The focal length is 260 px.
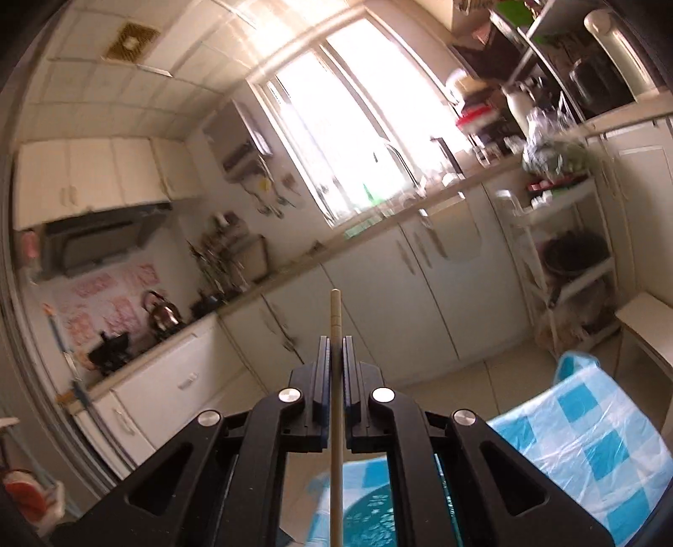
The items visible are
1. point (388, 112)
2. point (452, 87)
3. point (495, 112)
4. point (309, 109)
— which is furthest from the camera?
point (309, 109)

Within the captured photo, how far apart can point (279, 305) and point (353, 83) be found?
158.0cm

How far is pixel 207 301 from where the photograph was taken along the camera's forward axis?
61.60 inches

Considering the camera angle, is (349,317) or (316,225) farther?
(316,225)

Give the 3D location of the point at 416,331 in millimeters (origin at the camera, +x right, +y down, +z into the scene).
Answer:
(370, 224, 1155)

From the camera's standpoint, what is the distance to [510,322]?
100.0 centimetres

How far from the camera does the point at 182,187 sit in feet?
5.57

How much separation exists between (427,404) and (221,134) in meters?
2.12

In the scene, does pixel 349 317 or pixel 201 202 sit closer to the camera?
pixel 349 317

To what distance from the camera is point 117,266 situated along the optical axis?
4.538 feet

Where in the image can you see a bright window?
[357,126]

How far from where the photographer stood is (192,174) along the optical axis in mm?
1831

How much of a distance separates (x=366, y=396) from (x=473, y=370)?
1218 mm

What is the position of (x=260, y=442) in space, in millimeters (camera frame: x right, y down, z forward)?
(-21, 45, 61)

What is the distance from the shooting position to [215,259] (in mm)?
1904

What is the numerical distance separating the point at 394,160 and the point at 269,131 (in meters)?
0.94

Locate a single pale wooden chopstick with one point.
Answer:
(335, 311)

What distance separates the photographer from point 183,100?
1356 mm

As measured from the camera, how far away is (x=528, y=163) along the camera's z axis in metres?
0.61
